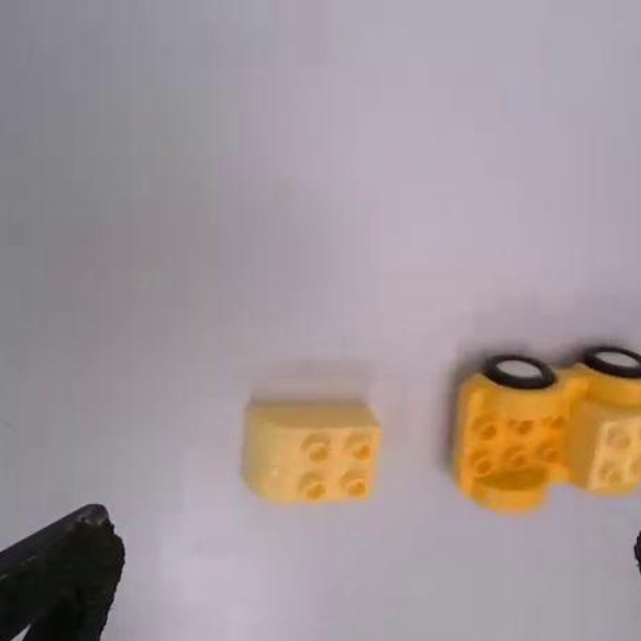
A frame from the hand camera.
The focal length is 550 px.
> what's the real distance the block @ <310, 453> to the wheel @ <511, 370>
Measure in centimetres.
8.4 centimetres
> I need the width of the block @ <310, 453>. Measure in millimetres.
50 millimetres
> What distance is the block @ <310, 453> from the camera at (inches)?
7.7 inches
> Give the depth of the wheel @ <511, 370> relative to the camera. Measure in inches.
8.4 inches
